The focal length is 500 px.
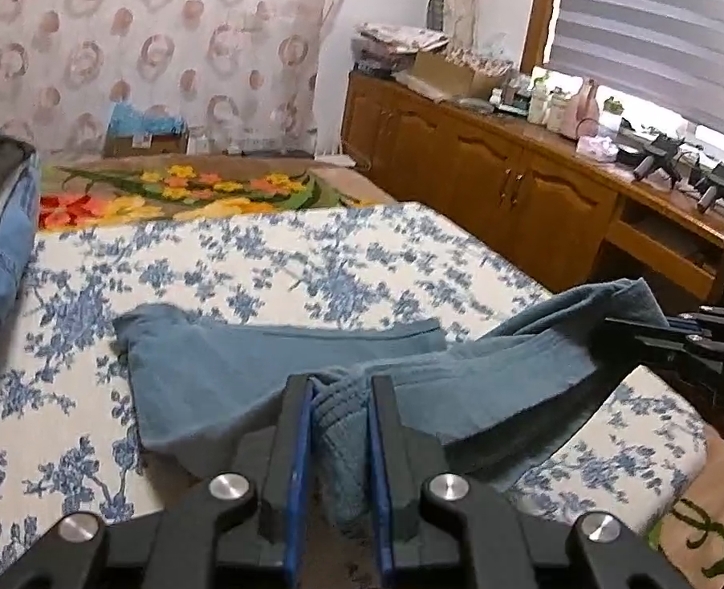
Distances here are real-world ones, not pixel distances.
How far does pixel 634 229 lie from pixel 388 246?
3.410ft

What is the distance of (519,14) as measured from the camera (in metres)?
1.838

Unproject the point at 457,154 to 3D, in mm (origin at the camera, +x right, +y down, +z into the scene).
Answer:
(362, -522, 1786)

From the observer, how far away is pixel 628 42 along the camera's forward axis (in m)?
1.514

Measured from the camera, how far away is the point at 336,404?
0.114 metres

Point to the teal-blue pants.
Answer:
(218,374)

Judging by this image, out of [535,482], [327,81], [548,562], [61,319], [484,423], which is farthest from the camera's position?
[327,81]

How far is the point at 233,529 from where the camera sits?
0.239 ft

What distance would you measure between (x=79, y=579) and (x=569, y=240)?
1.555 m

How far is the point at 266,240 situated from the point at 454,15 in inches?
78.41

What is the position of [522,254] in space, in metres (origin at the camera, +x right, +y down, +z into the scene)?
(0.546, -0.131, 1.609)

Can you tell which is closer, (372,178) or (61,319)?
(61,319)

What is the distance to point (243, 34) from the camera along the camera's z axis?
1.887 m

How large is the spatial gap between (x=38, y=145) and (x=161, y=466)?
2025 millimetres

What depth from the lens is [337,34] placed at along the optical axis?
6.989 ft

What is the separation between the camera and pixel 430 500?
0.077 metres

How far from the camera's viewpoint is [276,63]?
202.9 centimetres

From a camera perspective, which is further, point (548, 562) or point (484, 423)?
point (484, 423)
